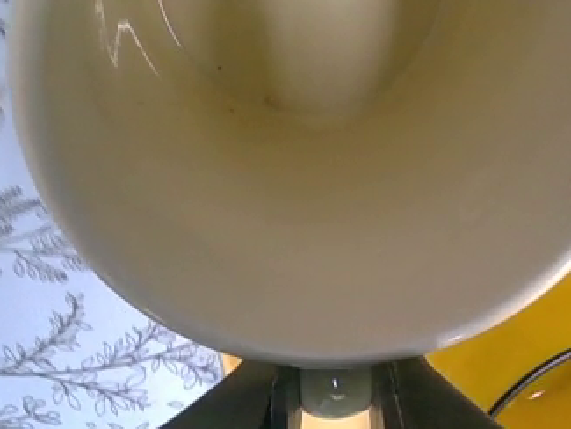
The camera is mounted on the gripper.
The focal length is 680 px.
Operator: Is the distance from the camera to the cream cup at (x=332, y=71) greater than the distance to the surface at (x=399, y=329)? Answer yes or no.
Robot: Yes.
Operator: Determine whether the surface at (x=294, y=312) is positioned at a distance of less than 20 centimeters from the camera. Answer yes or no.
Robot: Yes.
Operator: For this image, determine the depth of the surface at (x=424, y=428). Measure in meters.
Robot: 0.081
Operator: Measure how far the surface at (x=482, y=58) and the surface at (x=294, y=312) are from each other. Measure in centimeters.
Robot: 6.5
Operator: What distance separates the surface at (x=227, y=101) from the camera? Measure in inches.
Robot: 6.8
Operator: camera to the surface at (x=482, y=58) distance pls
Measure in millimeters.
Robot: 134
